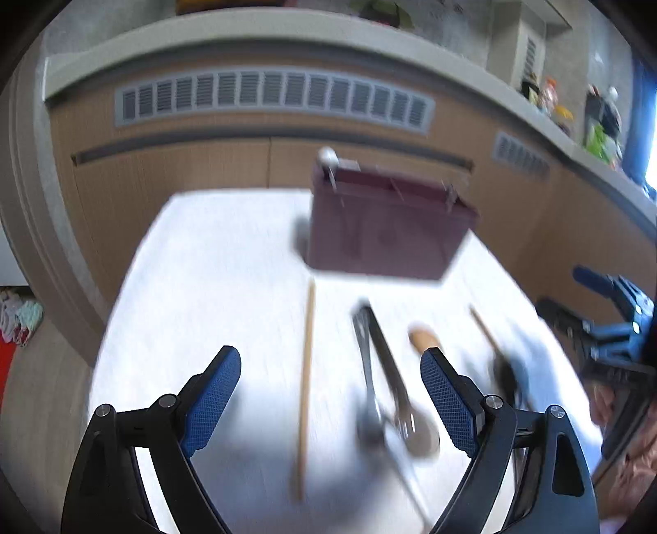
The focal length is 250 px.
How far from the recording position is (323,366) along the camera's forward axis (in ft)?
0.65

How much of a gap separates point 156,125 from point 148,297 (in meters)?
0.32

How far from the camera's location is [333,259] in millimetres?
271

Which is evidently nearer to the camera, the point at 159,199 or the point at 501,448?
the point at 501,448

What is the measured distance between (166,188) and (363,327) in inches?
16.81

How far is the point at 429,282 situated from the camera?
0.979 ft

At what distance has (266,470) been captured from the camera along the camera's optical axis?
5.03 inches

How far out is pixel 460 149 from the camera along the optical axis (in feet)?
1.44

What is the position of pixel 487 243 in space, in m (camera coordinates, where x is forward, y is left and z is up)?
(0.646, -0.471, 0.102)

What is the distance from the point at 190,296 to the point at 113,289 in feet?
1.70

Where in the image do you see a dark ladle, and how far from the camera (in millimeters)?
[499, 362], 219 millimeters

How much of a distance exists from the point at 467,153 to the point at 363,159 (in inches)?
9.67

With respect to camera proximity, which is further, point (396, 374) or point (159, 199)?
point (159, 199)

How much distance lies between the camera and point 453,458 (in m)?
0.14

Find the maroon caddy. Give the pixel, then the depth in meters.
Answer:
(382,230), 0.246 meters

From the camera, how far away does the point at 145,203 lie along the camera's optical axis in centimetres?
38.7

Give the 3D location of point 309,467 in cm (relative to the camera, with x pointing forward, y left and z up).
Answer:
(13.4, 1.4, -12.7)

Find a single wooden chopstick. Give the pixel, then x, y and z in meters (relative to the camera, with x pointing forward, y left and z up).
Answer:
(306, 386), at (0.182, 0.018, -0.084)

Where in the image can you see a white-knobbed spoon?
(327, 156)

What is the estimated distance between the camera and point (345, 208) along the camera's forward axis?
23.0 cm

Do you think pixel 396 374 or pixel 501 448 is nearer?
pixel 501 448

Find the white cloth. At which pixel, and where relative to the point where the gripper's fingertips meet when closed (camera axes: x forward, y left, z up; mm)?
[214,263], offset (134, 130, 51)
